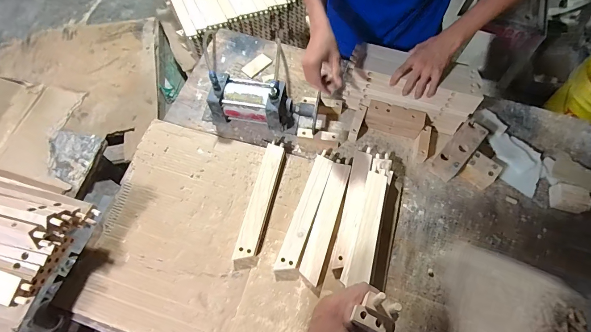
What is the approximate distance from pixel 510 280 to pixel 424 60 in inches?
19.99

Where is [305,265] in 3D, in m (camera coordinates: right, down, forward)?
(0.021, 0.213, 0.686)

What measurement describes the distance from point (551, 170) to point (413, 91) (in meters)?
0.402

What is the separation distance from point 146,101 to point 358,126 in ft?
3.996

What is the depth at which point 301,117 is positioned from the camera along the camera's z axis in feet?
2.846

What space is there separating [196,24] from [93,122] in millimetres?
775

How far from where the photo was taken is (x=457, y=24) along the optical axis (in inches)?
26.53

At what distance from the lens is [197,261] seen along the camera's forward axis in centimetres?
70.2

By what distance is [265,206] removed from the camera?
74.1 centimetres

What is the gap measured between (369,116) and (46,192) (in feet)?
2.459

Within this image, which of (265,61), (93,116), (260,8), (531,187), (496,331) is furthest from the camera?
(93,116)

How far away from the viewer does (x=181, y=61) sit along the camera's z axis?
1767mm

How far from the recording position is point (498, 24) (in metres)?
1.459

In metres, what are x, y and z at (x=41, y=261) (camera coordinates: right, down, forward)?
(-0.461, 0.174, 0.581)

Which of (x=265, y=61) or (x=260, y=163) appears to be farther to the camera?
(x=265, y=61)

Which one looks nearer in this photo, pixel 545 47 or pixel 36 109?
pixel 36 109

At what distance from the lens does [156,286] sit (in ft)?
2.209

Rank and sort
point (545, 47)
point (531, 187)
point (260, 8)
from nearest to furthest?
point (531, 187)
point (260, 8)
point (545, 47)

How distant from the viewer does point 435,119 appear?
0.821m

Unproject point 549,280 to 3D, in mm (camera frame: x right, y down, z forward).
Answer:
(540, 243, 680)

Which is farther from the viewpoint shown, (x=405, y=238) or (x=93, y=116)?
(x=93, y=116)

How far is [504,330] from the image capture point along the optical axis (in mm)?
637

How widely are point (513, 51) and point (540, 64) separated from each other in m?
0.216
